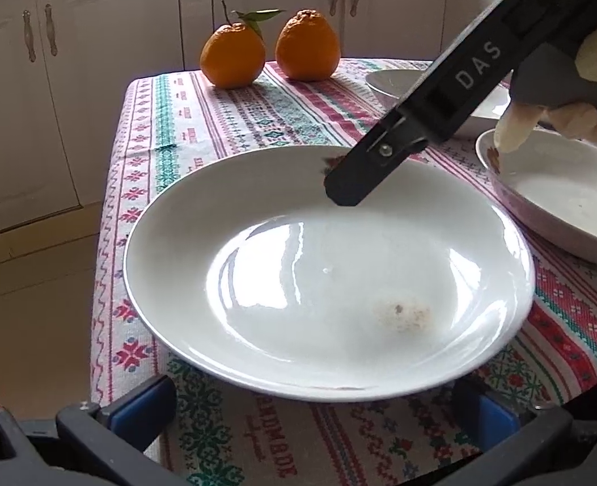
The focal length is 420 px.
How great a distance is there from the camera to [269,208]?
0.798 feet

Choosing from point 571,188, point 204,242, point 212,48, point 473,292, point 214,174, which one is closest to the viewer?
point 473,292

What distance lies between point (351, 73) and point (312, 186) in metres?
0.371

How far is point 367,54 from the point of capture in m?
1.229

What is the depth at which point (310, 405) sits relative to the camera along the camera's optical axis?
0.148 metres

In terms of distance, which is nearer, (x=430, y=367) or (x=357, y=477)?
(x=357, y=477)

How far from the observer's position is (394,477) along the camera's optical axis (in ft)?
0.406

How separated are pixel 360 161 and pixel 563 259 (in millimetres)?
151

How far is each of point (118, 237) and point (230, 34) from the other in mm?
321

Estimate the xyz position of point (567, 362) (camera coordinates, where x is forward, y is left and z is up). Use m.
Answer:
(0.158, -0.122, -0.052)

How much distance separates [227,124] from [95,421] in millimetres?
339

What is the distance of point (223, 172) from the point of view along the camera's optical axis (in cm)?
23.7

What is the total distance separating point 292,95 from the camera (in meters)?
0.462

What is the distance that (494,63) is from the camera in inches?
4.72

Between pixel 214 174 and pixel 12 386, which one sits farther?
pixel 12 386

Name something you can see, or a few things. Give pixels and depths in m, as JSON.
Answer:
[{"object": "large white plate", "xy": [329, 272], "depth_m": 0.204}]

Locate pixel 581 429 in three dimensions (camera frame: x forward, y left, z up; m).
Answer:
(0.076, -0.067, -0.043)

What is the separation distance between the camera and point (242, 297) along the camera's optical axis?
18.8 cm
